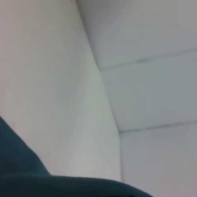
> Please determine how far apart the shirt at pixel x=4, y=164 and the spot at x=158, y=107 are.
0.870 meters
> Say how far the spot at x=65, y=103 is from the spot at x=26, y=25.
0.178 meters
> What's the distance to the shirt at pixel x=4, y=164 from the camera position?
0.275 meters
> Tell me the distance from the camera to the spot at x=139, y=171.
1.027 meters
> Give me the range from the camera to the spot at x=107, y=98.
1.048 meters
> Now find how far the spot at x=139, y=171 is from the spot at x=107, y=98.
0.328 meters
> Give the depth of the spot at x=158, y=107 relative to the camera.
1.068 meters
